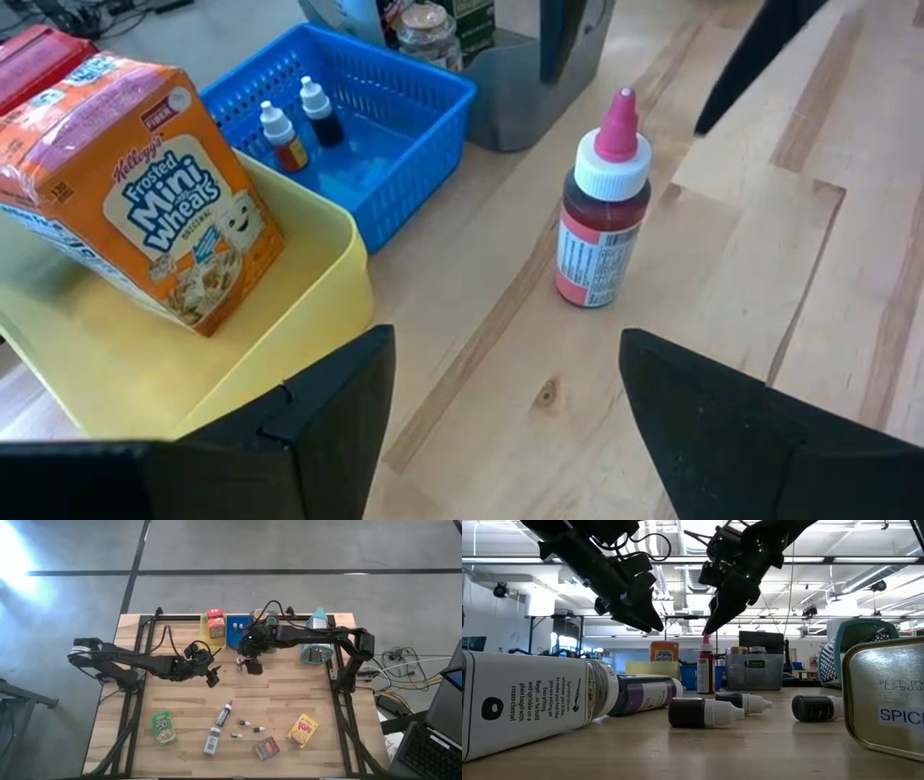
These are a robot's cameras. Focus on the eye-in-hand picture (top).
From the fingertips, the distance to the yellow tray at (296, 310) comes to 110 millimetres.
Between the vial at (602, 216) and the orange cereal box at (152, 190), the closer to the fingers is the vial.
The straight-line distance between the gripper tips and the grey tray at (520, 87) is 196 millimetres.
